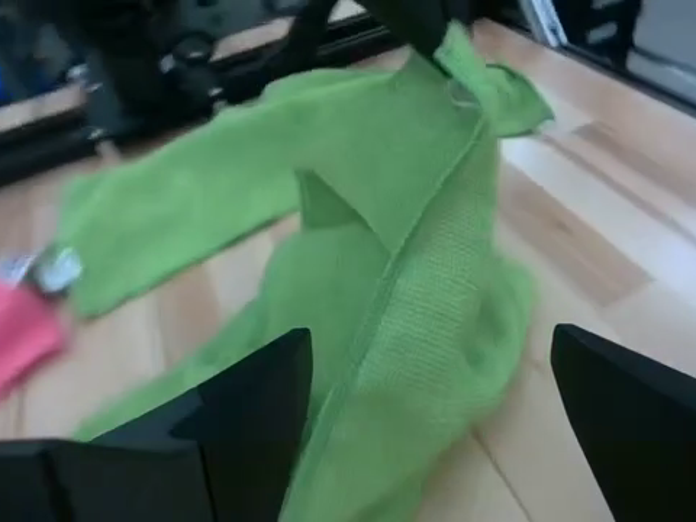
Work out how far the spot at pixel (326, 29) is from the cloth at pixel (411, 290).
A) 772 mm B) 1358 mm C) 2388 mm D) 439 mm
-> D
Work out how far the spot at pixel (380, 493) is from the spot at pixel (445, 321).
A) 147 mm B) 678 mm C) 316 mm D) 68 mm
-> D
Work out how far the spot at pixel (247, 390) is from the spot at pixel (579, 71).
A) 2068 mm B) 442 mm C) 956 mm D) 4475 mm
-> B
Work out how far the spot at pixel (606, 441) is from the spot at pixel (618, 142).
A) 314 mm B) 687 mm C) 65 mm D) 143 mm
-> A
Now determine: the cloth at pixel (411, 290) or the spot at pixel (579, 71), which is farther from the camera?
A) the spot at pixel (579, 71) B) the cloth at pixel (411, 290)
-> A
Estimate depth: the spot at pixel (326, 29).
A) 256 mm B) 503 mm
-> B
